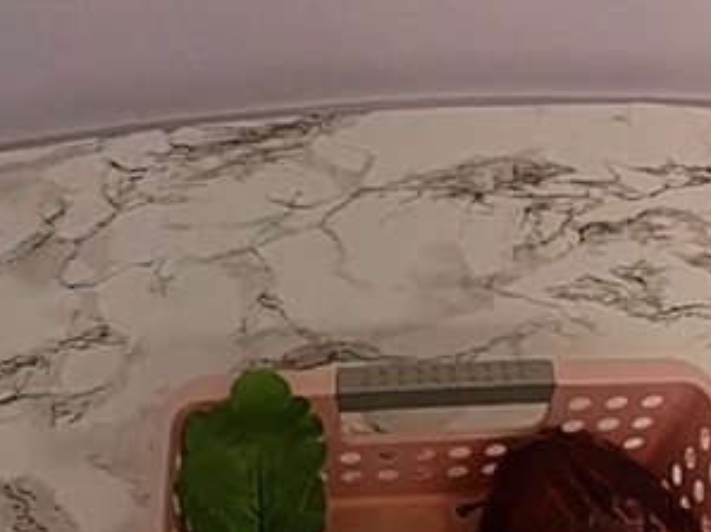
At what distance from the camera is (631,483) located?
0.269 metres

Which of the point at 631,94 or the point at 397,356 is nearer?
the point at 397,356

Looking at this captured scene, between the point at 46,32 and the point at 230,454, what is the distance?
0.334 meters

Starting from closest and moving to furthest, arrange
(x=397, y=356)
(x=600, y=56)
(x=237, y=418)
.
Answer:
(x=237, y=418) < (x=397, y=356) < (x=600, y=56)

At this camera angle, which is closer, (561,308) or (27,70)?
(561,308)

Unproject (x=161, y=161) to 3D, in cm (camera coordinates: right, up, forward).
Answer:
(-12.1, 6.7, 49.3)

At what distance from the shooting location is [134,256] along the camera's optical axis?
444mm

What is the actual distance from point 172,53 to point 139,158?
72 millimetres

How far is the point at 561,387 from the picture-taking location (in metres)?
0.286

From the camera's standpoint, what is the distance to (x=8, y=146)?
53.6 cm

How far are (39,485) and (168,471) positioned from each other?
127 mm

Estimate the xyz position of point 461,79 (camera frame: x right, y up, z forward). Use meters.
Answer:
(0.069, 0.127, 0.537)

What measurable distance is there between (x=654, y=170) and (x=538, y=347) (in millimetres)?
164

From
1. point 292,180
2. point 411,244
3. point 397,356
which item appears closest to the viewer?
point 397,356

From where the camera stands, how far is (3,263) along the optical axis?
1.464 feet

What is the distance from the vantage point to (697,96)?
550 millimetres

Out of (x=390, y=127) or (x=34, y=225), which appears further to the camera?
(x=390, y=127)

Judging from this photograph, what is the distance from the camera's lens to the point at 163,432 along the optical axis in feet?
0.906

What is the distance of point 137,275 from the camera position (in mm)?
435

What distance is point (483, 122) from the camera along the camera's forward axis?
20.00 inches

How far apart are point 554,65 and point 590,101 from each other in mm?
35

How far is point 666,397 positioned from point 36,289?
0.333 meters

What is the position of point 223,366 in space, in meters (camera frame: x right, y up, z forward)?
(-0.066, -0.048, 0.395)
